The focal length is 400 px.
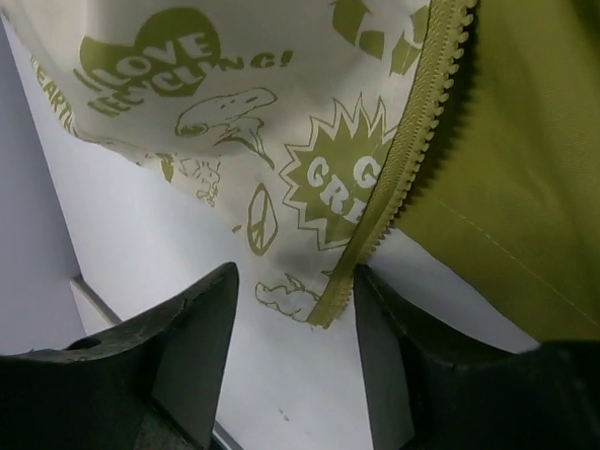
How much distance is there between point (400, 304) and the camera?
0.10 m

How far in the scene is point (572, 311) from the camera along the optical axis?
0.311ft

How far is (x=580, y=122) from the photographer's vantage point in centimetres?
7.8

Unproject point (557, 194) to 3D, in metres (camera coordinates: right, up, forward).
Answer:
(0.058, 0.007, 0.087)

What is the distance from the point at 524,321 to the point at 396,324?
42 millimetres

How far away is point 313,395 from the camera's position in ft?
0.66

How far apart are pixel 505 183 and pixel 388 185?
3.3 cm

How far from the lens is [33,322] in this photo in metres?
0.55

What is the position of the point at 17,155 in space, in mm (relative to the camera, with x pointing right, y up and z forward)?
(-333, 82, 472)

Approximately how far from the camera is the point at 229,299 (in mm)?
132

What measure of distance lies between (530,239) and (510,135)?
2.6 centimetres

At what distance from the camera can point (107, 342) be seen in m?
0.08

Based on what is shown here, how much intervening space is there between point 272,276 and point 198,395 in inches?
3.13

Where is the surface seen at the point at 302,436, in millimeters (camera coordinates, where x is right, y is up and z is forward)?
(1, -120, 226)

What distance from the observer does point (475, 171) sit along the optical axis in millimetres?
101

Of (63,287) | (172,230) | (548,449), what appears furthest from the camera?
(63,287)

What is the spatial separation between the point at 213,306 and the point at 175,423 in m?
0.04

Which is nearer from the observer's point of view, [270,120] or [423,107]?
[423,107]

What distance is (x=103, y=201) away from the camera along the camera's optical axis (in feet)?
1.18

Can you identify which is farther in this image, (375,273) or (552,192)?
(375,273)

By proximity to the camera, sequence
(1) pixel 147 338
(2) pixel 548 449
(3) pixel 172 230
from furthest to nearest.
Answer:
(3) pixel 172 230
(1) pixel 147 338
(2) pixel 548 449

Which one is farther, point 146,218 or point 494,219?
point 146,218

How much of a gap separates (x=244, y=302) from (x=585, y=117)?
0.18 m
